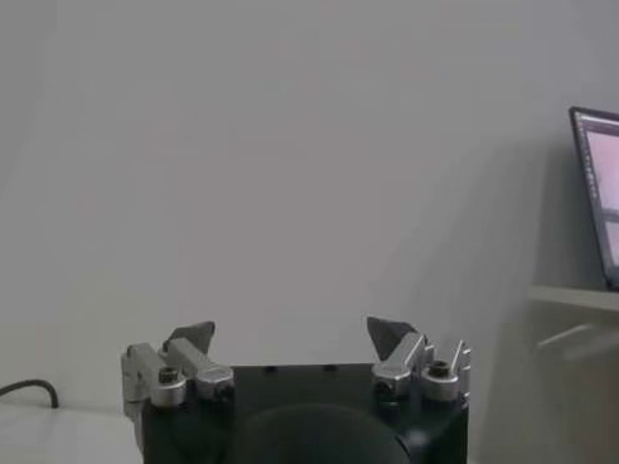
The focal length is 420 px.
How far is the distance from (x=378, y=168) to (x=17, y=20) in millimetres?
493

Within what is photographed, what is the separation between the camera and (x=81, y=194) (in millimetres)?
495

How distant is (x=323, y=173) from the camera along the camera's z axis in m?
0.559

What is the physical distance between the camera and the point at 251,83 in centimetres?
54.3

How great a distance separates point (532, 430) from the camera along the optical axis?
60.0cm

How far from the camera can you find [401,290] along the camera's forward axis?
0.573 meters

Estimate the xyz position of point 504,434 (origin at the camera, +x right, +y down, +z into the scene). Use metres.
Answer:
(0.272, 0.282, 0.589)

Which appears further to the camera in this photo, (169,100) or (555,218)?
(555,218)

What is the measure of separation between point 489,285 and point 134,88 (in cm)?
54.6

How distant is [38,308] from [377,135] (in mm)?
488

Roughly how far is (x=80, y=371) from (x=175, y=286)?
15.4 cm

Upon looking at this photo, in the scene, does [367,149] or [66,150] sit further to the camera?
[367,149]

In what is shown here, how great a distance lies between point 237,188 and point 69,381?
31.6cm

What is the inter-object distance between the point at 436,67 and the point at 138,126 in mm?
416

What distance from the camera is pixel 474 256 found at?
598 mm

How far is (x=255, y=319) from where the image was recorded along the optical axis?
53.1 centimetres

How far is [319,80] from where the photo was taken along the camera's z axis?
0.563m

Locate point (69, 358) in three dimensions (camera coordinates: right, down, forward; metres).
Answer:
(-0.293, 0.155, 0.484)

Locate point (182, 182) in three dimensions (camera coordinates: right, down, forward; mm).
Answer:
(-162, -63, 520)

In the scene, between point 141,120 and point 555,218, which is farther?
point 555,218

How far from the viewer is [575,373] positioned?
56.2cm
